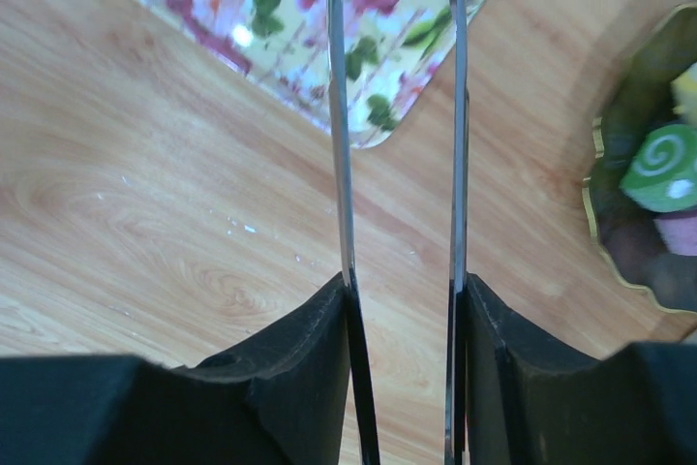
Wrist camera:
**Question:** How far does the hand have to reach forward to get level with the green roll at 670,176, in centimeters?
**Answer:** about 12.9 cm

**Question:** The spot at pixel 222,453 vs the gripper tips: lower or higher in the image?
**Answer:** lower

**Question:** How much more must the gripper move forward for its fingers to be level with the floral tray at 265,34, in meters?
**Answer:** about 0.170 m

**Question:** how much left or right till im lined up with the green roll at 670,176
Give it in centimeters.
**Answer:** 18.8 cm right

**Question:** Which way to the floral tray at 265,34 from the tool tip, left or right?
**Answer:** left

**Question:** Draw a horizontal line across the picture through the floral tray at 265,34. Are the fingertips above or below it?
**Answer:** below

